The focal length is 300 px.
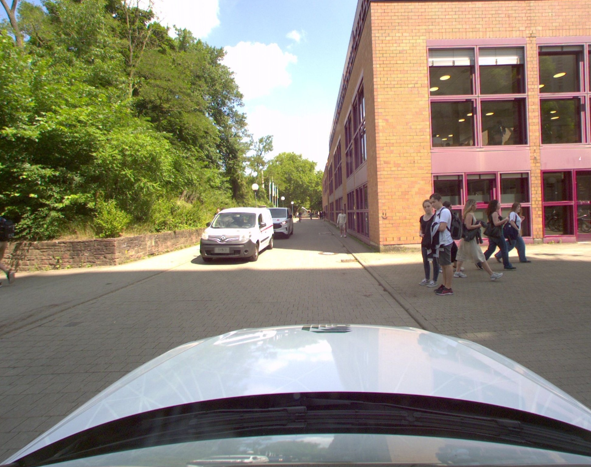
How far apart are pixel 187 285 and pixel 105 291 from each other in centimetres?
153

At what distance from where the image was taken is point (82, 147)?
940 centimetres

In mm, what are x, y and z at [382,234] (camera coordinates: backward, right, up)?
(-10549, 3204, -23)

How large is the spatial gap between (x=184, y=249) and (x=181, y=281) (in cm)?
711

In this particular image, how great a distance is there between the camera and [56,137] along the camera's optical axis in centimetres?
992

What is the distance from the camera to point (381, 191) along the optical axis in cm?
1047

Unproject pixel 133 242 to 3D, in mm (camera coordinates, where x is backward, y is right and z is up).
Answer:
(-10531, -5364, -275)

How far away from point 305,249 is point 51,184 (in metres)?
9.11

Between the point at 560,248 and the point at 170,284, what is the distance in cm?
1166

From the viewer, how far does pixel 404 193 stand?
34.2 feet

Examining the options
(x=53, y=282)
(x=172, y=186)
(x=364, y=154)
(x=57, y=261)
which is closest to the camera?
(x=53, y=282)

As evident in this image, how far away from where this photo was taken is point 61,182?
10642 millimetres

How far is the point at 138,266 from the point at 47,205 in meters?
3.78

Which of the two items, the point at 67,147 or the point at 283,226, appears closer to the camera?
the point at 67,147

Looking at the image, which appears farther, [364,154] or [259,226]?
[364,154]

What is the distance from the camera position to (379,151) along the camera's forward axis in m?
10.4

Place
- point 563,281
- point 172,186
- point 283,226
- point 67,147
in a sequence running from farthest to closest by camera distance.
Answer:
point 283,226 → point 172,186 → point 67,147 → point 563,281

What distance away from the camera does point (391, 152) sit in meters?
10.3

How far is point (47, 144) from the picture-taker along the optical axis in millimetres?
10024

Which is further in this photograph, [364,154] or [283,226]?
[283,226]

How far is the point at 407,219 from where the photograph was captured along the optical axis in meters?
10.5

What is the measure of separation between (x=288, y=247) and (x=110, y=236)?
6.71 meters

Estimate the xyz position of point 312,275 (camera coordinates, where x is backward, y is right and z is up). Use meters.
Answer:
(-7.54, 0.48, -1.03)
